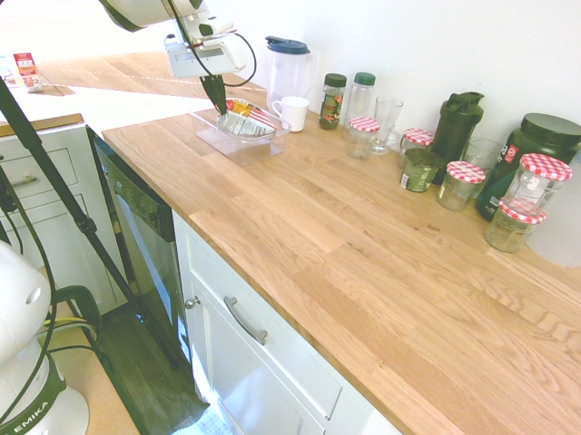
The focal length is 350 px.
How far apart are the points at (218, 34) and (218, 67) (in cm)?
7.5
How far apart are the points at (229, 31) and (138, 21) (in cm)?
18.2
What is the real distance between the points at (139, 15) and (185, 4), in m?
0.087
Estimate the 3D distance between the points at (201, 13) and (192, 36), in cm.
4.8
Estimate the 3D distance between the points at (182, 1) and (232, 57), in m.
0.143
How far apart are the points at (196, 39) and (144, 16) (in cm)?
12.7
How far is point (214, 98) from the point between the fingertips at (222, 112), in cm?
4.2
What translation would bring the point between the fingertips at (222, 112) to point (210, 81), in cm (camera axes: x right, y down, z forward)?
-1.9, -5.7, -5.5
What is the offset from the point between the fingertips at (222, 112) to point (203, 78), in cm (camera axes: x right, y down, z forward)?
-3.5, -6.5, -5.1
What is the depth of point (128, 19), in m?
0.638
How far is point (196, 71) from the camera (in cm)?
80.8
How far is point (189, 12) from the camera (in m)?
0.657
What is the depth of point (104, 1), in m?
0.589
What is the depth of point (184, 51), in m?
0.793
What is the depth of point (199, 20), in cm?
71.6
